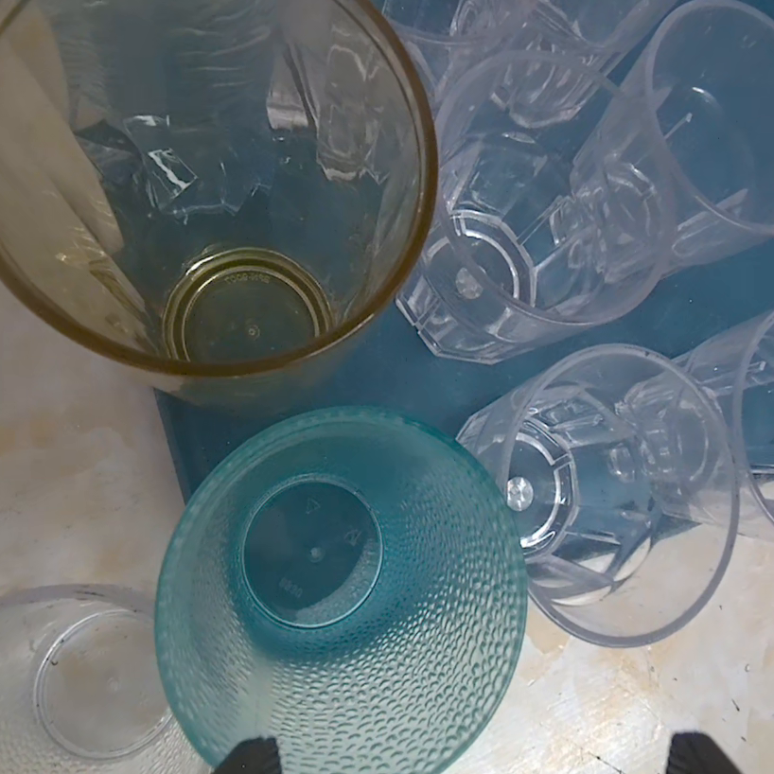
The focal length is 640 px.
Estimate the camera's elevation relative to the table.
roughly 25.5 centimeters
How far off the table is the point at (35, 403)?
roughly 0.0 centimeters
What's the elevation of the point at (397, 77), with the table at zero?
roughly 14.2 centimeters
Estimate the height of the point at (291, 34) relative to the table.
roughly 12.8 centimeters
